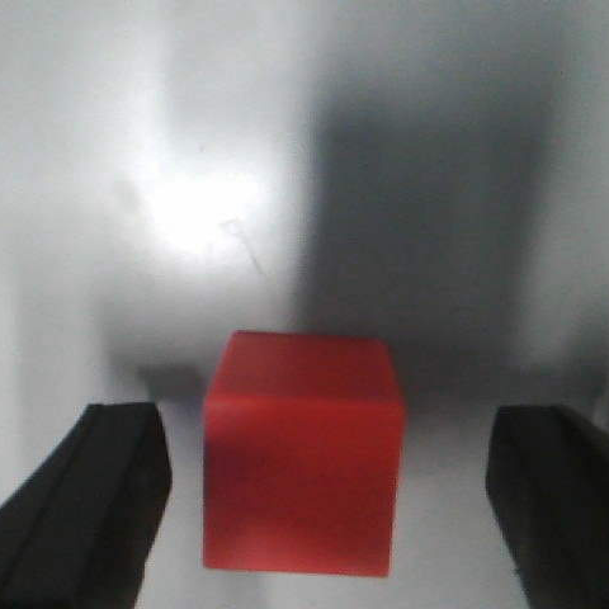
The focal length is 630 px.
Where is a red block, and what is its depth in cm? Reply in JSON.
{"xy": [305, 411], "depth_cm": 10.4}
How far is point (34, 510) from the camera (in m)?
0.088
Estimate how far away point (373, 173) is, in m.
0.127
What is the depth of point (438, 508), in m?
0.146
